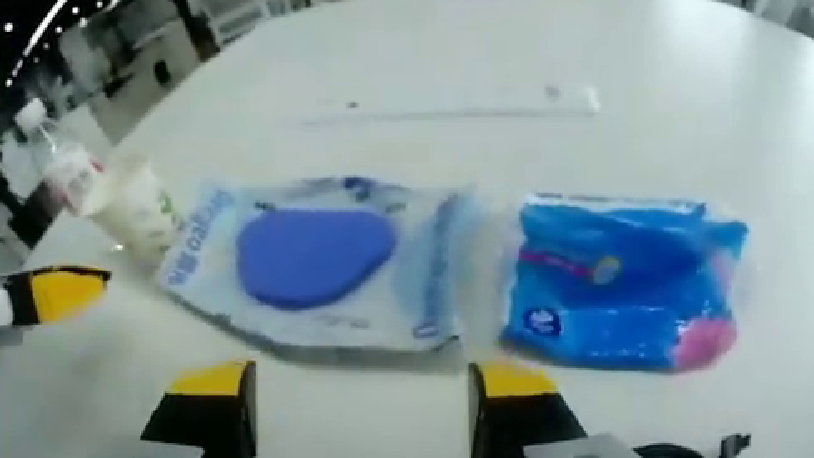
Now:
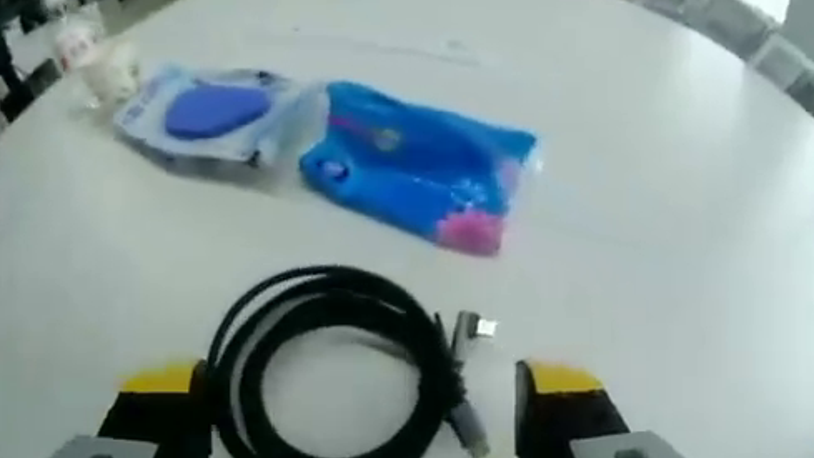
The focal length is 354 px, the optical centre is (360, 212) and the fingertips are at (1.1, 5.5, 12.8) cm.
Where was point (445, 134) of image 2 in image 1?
[663, 244]
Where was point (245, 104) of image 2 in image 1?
[361, 242]
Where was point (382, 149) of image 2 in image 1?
[599, 282]
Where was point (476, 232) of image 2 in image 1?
[710, 344]
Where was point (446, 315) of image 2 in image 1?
[710, 448]
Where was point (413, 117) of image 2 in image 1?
[626, 234]
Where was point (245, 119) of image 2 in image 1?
[371, 266]
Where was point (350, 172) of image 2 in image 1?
[561, 319]
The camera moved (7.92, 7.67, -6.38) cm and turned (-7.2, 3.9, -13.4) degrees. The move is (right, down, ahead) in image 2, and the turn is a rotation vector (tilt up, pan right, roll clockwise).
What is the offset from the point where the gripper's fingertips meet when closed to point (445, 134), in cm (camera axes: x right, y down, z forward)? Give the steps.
Match in image 1: (663, 244)
Lens distortion: too large to triangulate
Estimated depth ≈ 19.7 cm
Right of the camera ≈ 4.9 cm
Down from the camera ≈ -4.5 cm
Offset = (right, down, depth) - fingertips = (4.9, -4.5, 19.7) - (1.1, 5.5, 12.8) = (3.8, -10.0, 6.9) cm
Between the fingers? no
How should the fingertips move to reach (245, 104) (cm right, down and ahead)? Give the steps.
Match in image 1: (361, 242)
Lens distortion: too large to triangulate
Estimated depth ≈ 27.3 cm
Right of the camera ≈ -9.5 cm
Down from the camera ≈ -9.0 cm
Offset = (right, down, depth) - fingertips = (-9.5, -9.0, 27.3) - (1.1, 5.5, 12.8) = (-10.6, -14.5, 14.5) cm
Between the fingers? no
